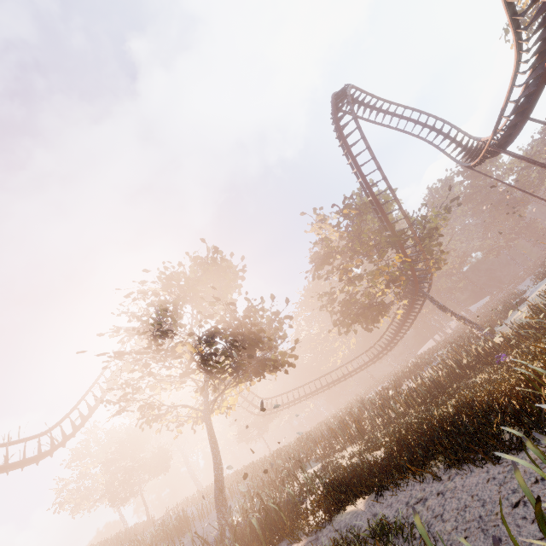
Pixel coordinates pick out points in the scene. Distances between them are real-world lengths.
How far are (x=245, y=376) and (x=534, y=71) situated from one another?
21353 mm

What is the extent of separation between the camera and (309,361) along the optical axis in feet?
200

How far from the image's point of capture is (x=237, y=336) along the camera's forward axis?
14.5m

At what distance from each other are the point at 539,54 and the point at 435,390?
17.5 metres

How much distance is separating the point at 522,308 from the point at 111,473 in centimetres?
5441

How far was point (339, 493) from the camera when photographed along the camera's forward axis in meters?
8.38

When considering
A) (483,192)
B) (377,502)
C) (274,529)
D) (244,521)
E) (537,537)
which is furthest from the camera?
(483,192)

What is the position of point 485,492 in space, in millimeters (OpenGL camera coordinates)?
(3576, -3690, -4586)

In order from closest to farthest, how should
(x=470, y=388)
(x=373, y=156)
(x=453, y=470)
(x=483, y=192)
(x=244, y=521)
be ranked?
(x=453, y=470), (x=244, y=521), (x=470, y=388), (x=373, y=156), (x=483, y=192)

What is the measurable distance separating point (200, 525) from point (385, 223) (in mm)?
26019

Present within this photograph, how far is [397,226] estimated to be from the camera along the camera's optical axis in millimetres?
75875

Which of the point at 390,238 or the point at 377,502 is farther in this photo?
the point at 390,238

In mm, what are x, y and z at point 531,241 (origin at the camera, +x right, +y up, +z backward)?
(74097, 8911, -78125)

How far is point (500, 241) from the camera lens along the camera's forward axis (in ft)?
257

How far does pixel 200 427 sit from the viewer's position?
59.3 meters

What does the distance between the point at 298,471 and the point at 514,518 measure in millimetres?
18524

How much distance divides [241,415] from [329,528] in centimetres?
4376

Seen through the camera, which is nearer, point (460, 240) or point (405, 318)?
point (405, 318)

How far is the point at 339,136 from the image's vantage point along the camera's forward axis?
22047mm

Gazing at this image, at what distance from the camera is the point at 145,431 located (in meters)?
40.6

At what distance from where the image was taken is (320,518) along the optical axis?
8.66m

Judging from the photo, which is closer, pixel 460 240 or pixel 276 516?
pixel 276 516

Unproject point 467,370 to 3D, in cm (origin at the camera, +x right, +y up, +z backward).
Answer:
(1173, -590, -1650)
